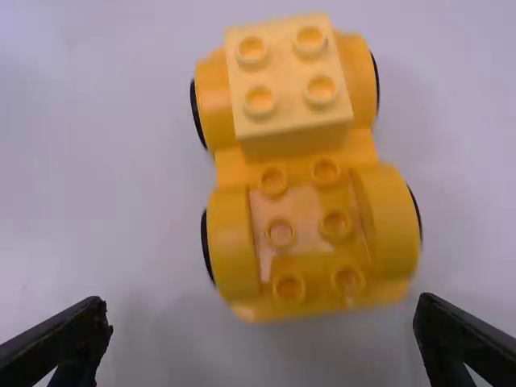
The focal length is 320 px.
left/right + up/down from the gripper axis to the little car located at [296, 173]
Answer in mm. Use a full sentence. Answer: The in-plane displacement from the gripper axis to the little car located at [296, 173] amounts to 11 millimetres right and 37 millimetres up.
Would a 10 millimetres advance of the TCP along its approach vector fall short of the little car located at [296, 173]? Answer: yes
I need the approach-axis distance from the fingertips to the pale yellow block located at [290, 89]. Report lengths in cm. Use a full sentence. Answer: Along where the gripper points, the separation between its tips and the pale yellow block located at [290, 89] is 2.1 centimetres.
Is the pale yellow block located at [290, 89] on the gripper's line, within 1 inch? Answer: no
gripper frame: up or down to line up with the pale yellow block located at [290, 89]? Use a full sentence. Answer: In the gripper's frame, the vertical direction toward the pale yellow block located at [290, 89] is up.
